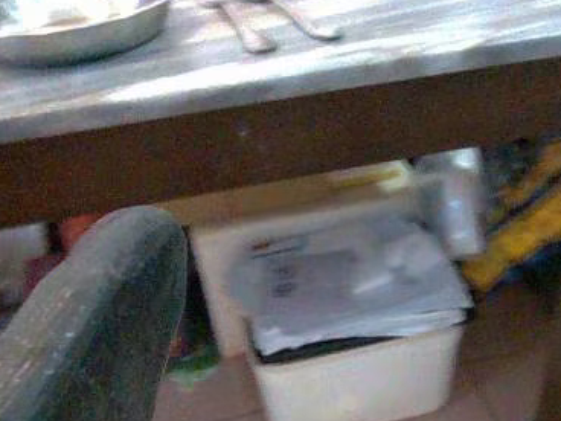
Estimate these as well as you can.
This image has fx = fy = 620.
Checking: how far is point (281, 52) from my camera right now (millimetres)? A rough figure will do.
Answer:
~434 mm
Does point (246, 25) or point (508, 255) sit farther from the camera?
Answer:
Point (508, 255)
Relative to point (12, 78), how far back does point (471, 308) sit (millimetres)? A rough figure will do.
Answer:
~438 mm
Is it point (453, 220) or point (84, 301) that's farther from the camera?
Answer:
Point (453, 220)
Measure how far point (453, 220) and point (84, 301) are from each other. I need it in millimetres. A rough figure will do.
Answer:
~907 mm
